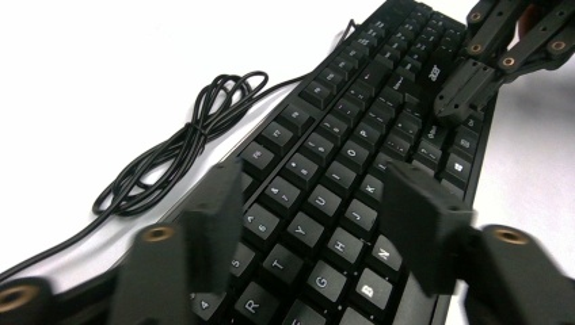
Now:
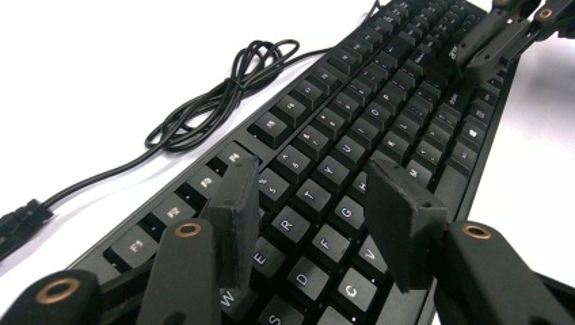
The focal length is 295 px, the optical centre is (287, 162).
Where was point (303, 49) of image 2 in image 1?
[273, 81]
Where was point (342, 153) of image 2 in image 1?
[316, 207]
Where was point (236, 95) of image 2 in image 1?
[198, 141]
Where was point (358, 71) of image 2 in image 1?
[333, 103]
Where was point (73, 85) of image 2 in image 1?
[11, 142]
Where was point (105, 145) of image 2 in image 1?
[46, 213]
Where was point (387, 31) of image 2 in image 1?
[362, 55]
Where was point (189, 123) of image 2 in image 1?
[145, 180]
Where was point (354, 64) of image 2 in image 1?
[328, 97]
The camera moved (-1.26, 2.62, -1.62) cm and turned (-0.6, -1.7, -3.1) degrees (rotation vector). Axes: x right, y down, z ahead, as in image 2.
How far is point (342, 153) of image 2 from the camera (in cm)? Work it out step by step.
Match in image 1: (316, 207)
Lens distortion: small
With the camera's turn undone = (316, 207) rotated by (0.6, 1.7, 3.1) degrees = (322, 206)
Parallax in y = 206 - 153 = 53 px
Pixels from centre = 206 - 162 = 44 px
Depth = (focal length · move down - pixels from centre · move ahead) / parallax = (295 · 2.62 - 44 · (-1.62)) / 53 = (772.9 - (-71.28)) / 53 = 844.18 / 53 = 15.9 cm
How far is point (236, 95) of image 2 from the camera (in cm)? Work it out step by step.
Match in image 1: (198, 141)
Lens distortion: small
With the camera's turn undone = (198, 141) rotated by (0.6, 1.7, 3.1) degrees = (209, 134)
Parallax in y = 134 - 95 = 39 px
Pixels from centre = 134 - 162 = -28 px
Depth = (focal length · move down - pixels from centre · move ahead) / parallax = (295 · 2.62 - (-28) · (-1.62)) / 39 = (772.9 - 45.36) / 39 = 727.54 / 39 = 18.7 cm
